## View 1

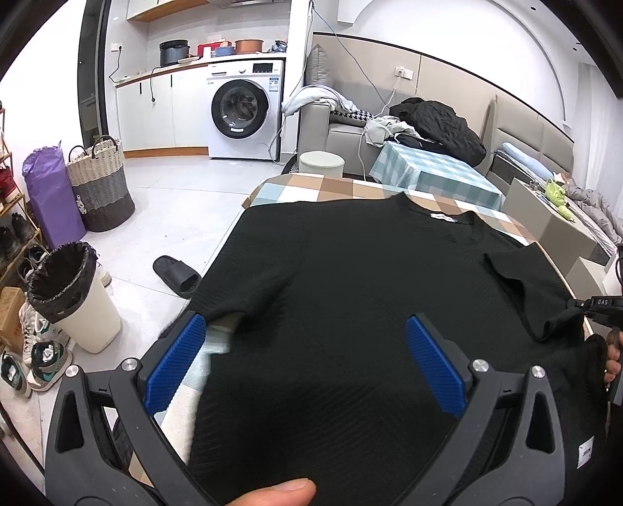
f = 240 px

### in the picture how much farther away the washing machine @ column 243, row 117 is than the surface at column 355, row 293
1.8 m

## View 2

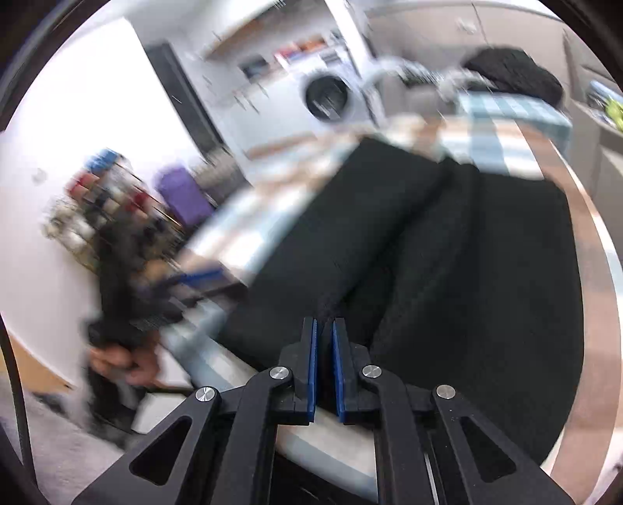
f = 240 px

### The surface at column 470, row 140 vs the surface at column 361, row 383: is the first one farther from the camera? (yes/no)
yes

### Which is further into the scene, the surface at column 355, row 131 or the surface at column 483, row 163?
the surface at column 355, row 131

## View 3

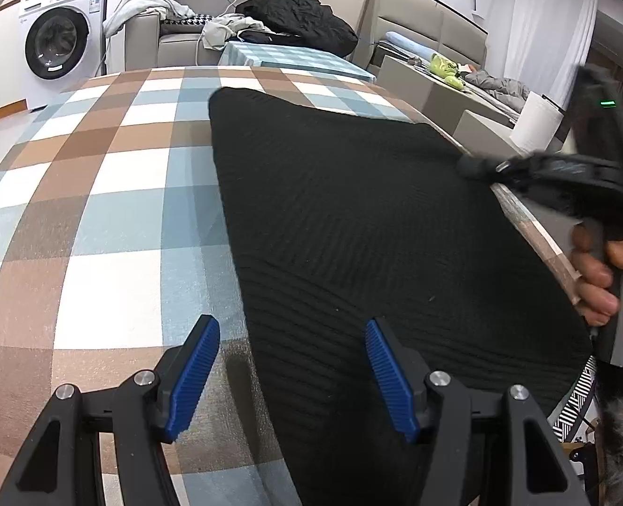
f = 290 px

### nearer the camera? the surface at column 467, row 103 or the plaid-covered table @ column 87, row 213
the plaid-covered table @ column 87, row 213

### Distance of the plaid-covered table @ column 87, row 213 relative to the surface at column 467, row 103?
1.3 m

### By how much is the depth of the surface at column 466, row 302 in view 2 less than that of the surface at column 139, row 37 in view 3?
1.2 m

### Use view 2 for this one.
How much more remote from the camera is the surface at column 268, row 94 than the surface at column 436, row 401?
2.2 m

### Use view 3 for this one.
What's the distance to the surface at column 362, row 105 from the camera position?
0.5 m

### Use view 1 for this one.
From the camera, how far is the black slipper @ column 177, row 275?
0.9 m

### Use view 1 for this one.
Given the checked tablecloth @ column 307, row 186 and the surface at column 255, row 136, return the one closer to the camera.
the checked tablecloth @ column 307, row 186

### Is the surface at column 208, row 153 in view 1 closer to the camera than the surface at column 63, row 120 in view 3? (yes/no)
no

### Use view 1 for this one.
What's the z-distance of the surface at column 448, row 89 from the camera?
2.2 m

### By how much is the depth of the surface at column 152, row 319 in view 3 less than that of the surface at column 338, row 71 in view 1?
2.1 m

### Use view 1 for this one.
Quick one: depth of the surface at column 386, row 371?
0.2 m

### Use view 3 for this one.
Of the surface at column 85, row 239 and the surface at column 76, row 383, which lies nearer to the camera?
the surface at column 76, row 383

